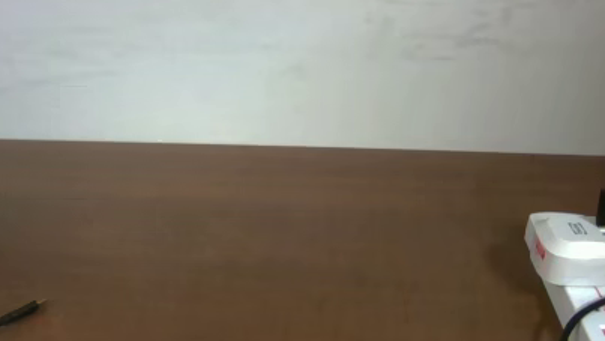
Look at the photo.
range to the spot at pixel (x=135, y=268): 16.2 in
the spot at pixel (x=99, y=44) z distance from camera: 24.4 in
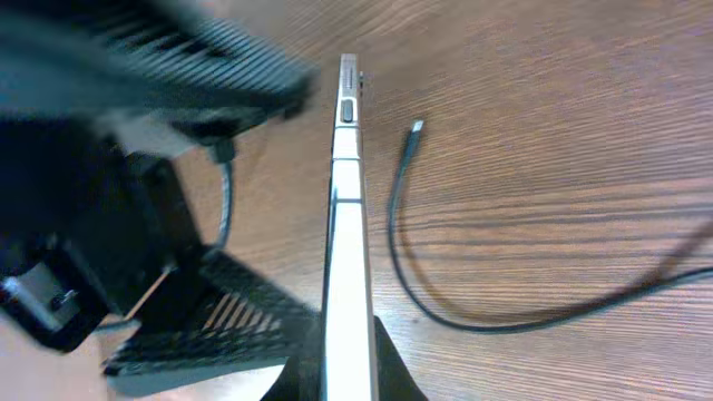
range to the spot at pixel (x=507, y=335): 8.8 in
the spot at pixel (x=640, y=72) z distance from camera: 6.9 in
